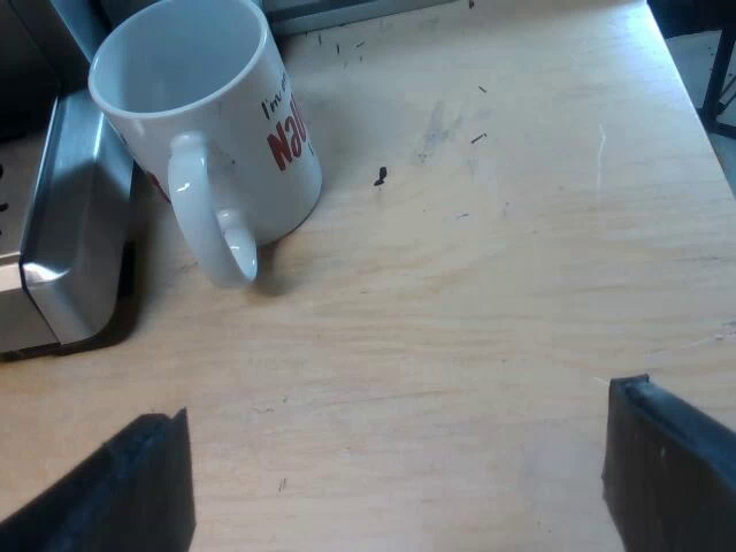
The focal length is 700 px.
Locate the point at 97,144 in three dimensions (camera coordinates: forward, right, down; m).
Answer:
(0.349, -0.138, -0.071)

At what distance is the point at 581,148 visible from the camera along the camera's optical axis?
0.36 metres

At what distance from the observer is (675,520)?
8.7 centimetres

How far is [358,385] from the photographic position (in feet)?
1.01

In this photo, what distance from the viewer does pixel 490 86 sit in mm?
392

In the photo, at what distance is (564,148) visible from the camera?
35.8 cm

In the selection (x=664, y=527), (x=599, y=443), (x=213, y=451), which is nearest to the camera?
(x=664, y=527)

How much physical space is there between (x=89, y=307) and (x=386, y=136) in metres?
0.18

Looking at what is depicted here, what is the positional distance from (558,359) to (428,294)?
6.6 cm

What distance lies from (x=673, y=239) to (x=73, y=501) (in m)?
0.29

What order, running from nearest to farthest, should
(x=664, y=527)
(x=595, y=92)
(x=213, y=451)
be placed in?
(x=664, y=527) → (x=213, y=451) → (x=595, y=92)

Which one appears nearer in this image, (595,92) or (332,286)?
(332,286)

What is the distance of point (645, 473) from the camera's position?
9.3 centimetres

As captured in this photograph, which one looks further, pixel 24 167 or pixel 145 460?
pixel 24 167

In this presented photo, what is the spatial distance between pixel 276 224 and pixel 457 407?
13.0 cm

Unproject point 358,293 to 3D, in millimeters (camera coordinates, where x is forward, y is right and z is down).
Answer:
(334, -10, 2)

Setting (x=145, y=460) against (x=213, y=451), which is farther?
(x=213, y=451)

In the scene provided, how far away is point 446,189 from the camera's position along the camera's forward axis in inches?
14.10

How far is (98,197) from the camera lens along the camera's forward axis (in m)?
0.34

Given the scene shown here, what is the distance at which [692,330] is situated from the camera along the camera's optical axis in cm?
29.2

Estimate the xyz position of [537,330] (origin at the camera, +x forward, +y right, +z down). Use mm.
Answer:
(305, 69, 18)

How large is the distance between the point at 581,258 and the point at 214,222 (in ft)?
0.54

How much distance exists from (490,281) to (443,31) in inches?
7.18
